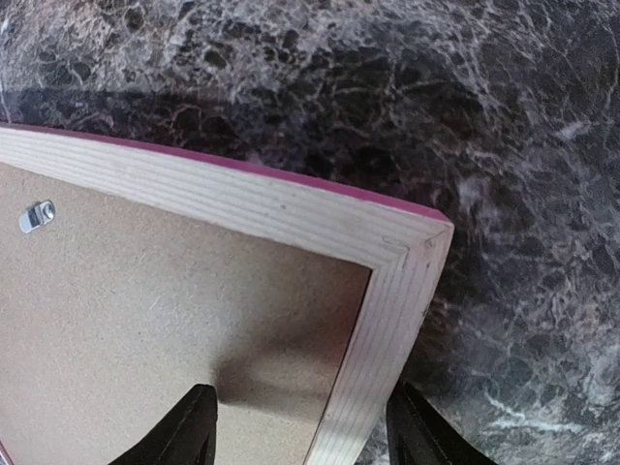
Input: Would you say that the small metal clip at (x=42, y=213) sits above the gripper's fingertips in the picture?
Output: Yes.
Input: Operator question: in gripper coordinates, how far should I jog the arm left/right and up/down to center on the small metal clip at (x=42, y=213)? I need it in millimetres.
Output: Go 105 millimetres to the left and 49 millimetres up.
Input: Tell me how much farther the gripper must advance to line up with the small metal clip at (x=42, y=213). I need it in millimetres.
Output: The small metal clip at (x=42, y=213): 36 millimetres.
